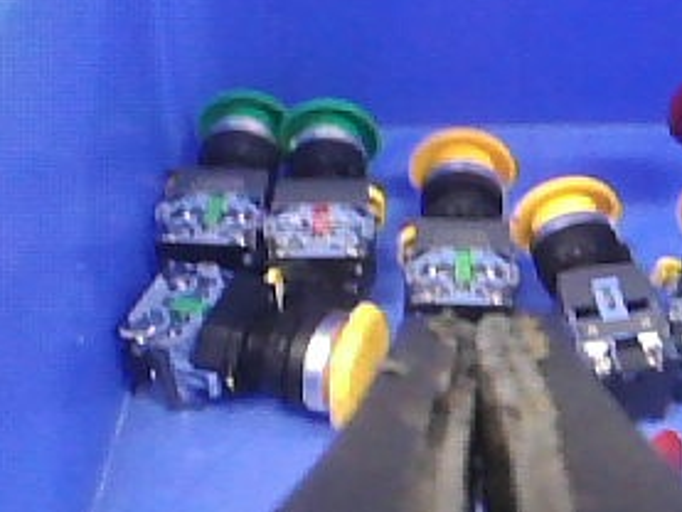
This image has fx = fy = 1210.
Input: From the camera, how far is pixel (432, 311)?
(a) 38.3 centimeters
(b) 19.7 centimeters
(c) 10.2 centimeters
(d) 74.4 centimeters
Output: (a)
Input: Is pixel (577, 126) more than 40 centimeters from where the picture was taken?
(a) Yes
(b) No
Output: (a)
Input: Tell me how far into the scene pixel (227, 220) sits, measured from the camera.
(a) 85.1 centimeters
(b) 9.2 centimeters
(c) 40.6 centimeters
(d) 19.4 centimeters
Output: (c)
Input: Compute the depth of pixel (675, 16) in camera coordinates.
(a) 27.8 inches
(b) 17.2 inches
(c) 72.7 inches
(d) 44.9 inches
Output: (b)
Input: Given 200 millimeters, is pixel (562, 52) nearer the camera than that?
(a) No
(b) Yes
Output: (a)
